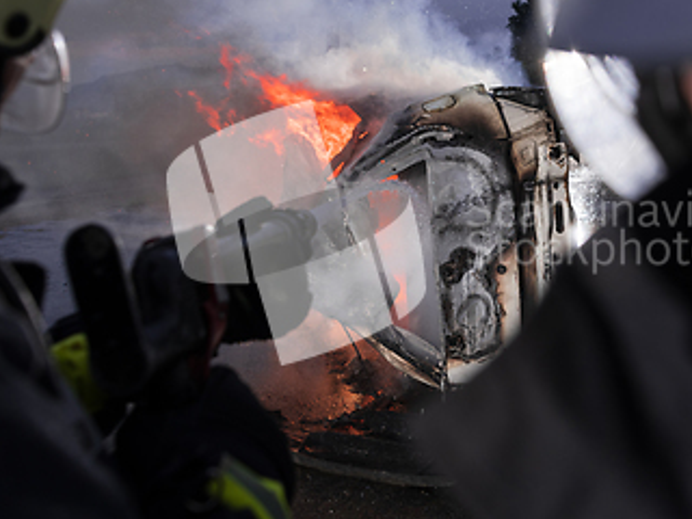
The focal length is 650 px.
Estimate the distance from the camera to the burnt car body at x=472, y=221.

around 3477mm

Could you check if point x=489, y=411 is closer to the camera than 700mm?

no

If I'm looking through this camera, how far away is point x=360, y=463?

around 3838mm

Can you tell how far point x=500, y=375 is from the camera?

around 933mm

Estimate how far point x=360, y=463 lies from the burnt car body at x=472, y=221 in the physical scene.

around 1618mm

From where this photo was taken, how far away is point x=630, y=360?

around 857mm

